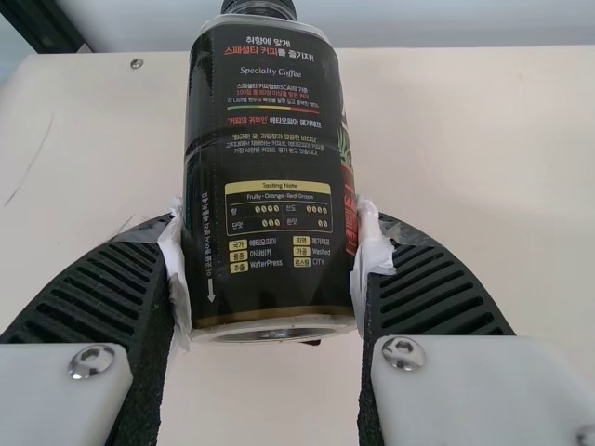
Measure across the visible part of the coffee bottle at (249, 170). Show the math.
Real span ≈ 5.0 cm
Endpoints: (184, 170), (351, 170)
Span in pixels = 351 - 184 = 167 px
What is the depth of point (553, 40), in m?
0.29
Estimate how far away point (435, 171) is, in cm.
23.4
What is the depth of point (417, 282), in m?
0.09
